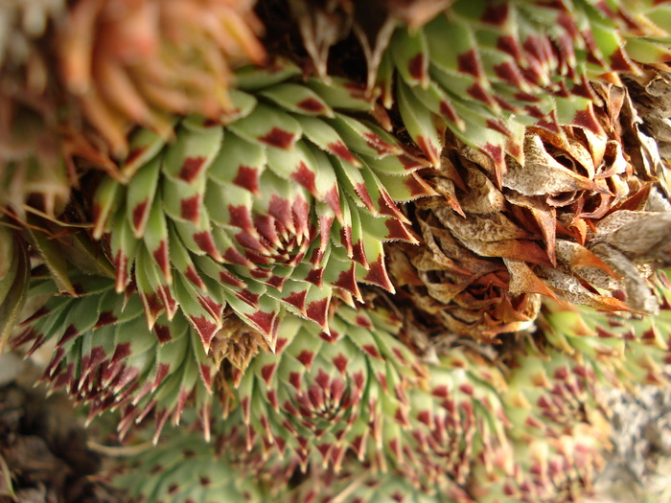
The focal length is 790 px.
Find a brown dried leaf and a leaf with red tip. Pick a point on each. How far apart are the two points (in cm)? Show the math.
Brown dried leaf: pixel (543, 173), depth ≈ 15.3 cm
Leaf with red tip: pixel (420, 124), depth ≈ 14.6 cm
Offset across the image ≈ 2.6 cm
Depth offset = 15.3 - 14.6 = 0.7 cm
Total distance = √(offset across the image² + depth offset²) = √(2.6² + 0.7²) = 2.7 cm
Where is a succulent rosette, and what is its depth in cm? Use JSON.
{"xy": [260, 205], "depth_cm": 14.1}
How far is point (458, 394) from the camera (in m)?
0.200
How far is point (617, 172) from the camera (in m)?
0.160
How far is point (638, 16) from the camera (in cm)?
13.9
